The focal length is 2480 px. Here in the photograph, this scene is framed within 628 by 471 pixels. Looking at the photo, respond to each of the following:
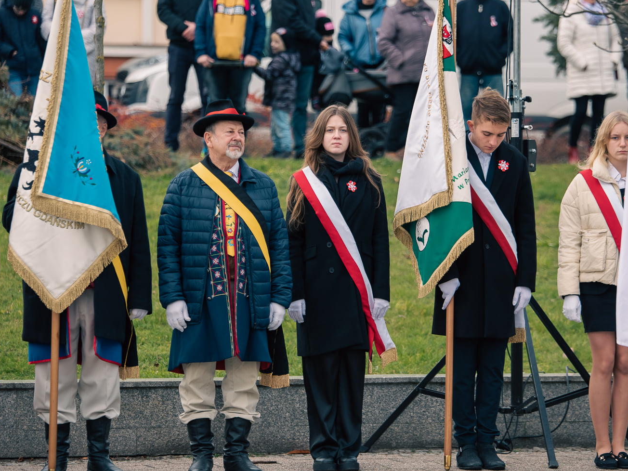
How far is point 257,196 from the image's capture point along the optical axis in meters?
14.5

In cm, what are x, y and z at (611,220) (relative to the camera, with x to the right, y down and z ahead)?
(182, -9, 1512)

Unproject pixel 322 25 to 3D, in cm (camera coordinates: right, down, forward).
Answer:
(11, -256, 3034)

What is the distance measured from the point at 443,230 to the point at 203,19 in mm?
12754

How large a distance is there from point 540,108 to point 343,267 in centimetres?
2221

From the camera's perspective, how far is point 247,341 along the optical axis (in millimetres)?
14217

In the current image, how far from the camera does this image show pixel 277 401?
639 inches

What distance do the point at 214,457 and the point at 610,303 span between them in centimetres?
280

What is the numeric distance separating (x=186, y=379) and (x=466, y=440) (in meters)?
1.88

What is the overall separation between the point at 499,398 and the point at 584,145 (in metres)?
19.8

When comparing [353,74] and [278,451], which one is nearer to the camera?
[278,451]

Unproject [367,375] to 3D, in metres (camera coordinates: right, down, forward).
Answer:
(0.36, 0.95, 16.79)

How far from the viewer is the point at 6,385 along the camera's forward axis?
15.3 meters

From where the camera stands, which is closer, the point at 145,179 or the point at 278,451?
the point at 278,451

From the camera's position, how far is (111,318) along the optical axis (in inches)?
551

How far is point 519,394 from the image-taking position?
53.8 feet

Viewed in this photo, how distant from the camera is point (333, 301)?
14.7 m

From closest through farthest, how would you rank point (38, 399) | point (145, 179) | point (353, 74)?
point (38, 399)
point (145, 179)
point (353, 74)

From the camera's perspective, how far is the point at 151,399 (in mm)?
15834

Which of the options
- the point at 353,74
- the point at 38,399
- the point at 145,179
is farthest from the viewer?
the point at 353,74

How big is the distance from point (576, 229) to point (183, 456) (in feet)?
9.70

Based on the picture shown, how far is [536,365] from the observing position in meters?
15.7

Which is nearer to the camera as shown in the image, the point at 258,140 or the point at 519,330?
the point at 519,330
